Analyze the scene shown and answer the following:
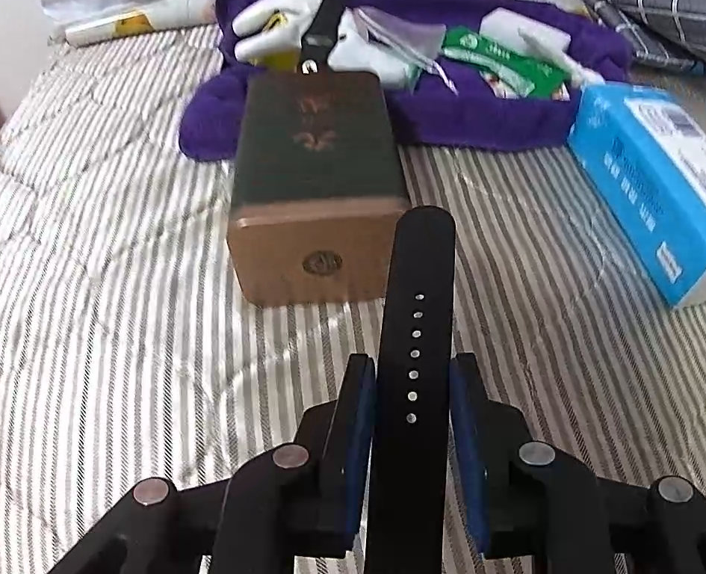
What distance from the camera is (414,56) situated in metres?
0.328

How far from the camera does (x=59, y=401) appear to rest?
199 mm

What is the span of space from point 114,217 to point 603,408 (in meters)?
0.305

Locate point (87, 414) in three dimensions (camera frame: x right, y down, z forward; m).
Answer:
(-0.135, 0.065, 0.198)

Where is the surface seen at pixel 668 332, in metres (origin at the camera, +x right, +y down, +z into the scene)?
(0.183, 0.030, 0.223)

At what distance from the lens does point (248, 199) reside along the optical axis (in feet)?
0.613

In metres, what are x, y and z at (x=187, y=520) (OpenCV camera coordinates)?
(-0.031, 0.043, 0.073)

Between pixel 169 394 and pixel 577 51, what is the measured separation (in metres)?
0.428

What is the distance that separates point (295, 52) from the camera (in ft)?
0.989

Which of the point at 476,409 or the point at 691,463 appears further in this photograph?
the point at 691,463

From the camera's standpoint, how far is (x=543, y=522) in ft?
0.210

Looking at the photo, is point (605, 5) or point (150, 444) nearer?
point (150, 444)

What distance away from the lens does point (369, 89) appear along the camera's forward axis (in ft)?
0.771

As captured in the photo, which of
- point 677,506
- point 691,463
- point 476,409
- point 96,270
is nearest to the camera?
point 677,506

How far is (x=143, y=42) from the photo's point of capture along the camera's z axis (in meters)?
0.397

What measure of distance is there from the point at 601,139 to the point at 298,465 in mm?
285

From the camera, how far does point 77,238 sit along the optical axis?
258 mm

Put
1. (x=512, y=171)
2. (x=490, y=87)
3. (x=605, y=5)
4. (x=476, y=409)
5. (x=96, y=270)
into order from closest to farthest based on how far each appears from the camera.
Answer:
(x=476, y=409) < (x=96, y=270) < (x=512, y=171) < (x=490, y=87) < (x=605, y=5)

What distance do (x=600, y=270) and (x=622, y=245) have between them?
1.28 inches

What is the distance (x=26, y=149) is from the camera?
30.7 centimetres

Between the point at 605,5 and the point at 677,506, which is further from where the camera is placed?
the point at 605,5

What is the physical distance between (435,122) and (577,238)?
0.390ft

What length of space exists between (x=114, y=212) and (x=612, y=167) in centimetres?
32.7
